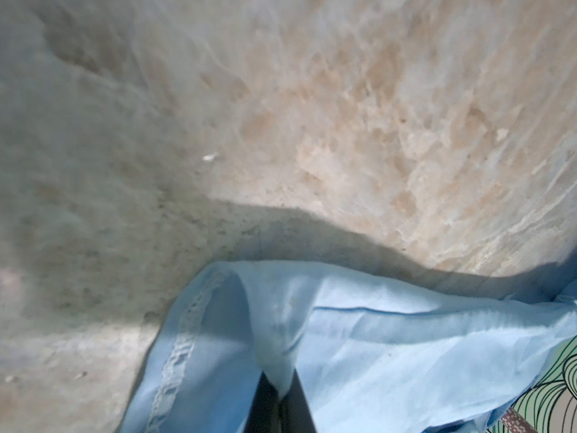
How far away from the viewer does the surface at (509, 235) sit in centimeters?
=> 17.9 cm
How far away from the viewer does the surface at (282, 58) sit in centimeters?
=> 6.1 cm
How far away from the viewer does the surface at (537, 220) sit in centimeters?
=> 19.0 cm
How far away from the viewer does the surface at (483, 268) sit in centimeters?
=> 18.4 cm
